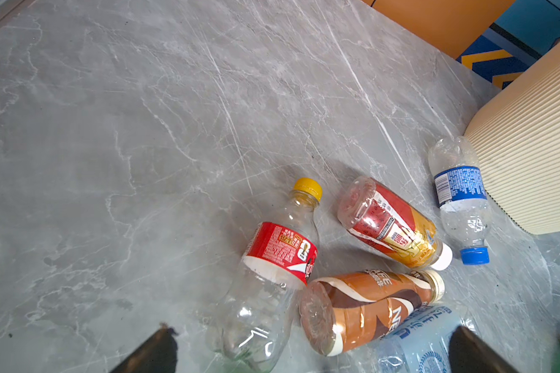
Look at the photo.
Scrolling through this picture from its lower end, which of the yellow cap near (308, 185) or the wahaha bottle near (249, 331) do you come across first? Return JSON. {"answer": "the wahaha bottle"}
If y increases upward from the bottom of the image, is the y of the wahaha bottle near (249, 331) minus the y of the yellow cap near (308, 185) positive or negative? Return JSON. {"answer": "negative"}
